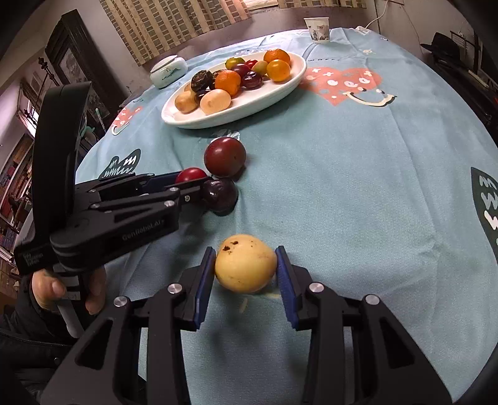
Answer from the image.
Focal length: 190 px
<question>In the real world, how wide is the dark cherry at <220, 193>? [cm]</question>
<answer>3.1 centimeters.</answer>
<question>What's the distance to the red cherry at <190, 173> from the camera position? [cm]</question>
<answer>17.2 centimeters.</answer>
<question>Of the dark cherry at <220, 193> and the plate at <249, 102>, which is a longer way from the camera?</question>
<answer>The plate.</answer>
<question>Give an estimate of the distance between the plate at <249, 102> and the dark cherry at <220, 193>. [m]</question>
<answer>0.113 meters.</answer>
